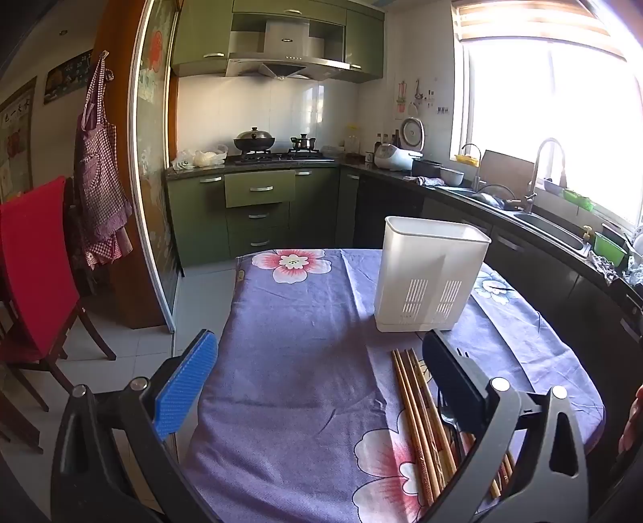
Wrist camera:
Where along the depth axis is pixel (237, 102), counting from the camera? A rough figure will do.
Around 1739 millimetres.
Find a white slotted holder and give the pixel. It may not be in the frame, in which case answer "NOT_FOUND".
(430, 274)
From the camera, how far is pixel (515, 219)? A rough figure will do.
Around 725 millimetres.
